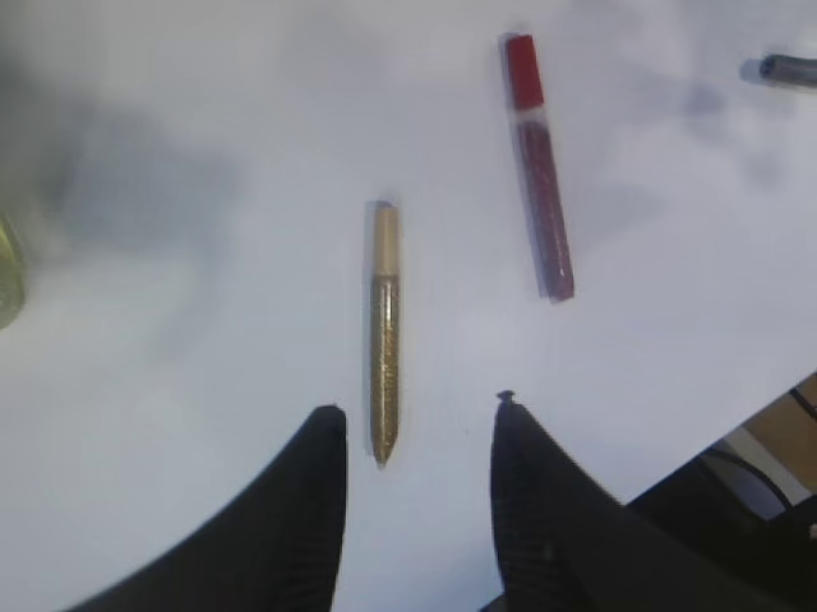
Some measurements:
What is the true length of the red pen at pixel (536,179), not its size in pixels, in inches? Digits only. -> 5.0
Can you estimate how wide the red pen at pixel (536,179) actually is, in inches? Digits only. -> 0.6
How far is it from the red pen at pixel (536,179) over to the gold pen at pixel (384,329), in inches? Digits only. -> 4.1
Looking at this photo, what's the depth of the gold pen at pixel (384,329), in inches? Digits only. -> 11.9
